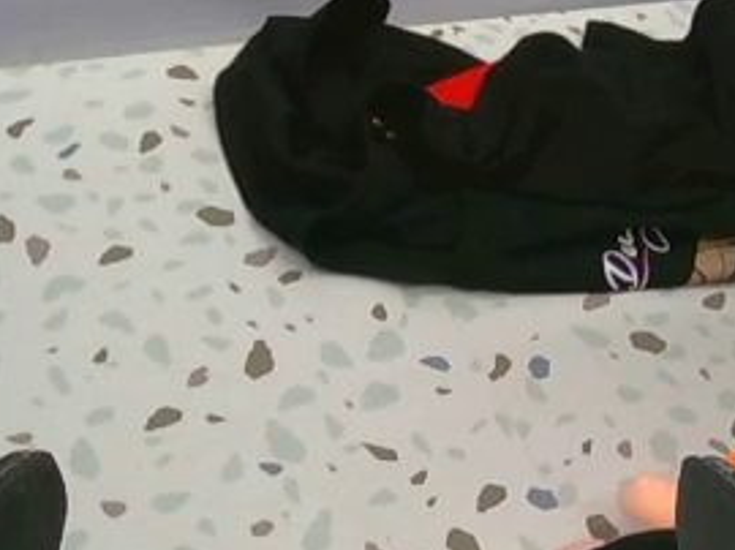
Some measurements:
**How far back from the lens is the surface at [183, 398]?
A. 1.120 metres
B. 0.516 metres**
B. 0.516 metres

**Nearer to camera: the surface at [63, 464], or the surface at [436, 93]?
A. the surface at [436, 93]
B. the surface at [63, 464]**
B. the surface at [63, 464]

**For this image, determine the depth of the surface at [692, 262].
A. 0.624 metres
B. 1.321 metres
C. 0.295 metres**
A. 0.624 metres

